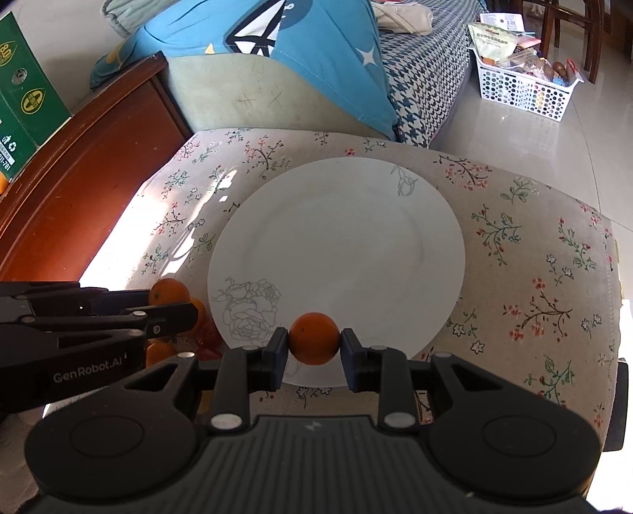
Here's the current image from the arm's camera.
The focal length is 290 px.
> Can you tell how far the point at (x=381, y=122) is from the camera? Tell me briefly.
The depth is 295 mm.
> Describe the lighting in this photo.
Bright daylight with some sunlit patches
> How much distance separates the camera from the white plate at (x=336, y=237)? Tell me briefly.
It's about 239 mm away.
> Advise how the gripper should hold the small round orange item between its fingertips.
Gently, without squeezing hard
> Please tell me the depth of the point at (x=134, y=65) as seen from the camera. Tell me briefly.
The camera is 307 mm from the point at (x=134, y=65).
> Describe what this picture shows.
A black gripper holds a small round orange item over a white plate on a floral cloth, with more orange items to the left and a bed and a white basket in the background.
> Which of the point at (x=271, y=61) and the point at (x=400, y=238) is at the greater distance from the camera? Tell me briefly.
The point at (x=271, y=61) is more distant.
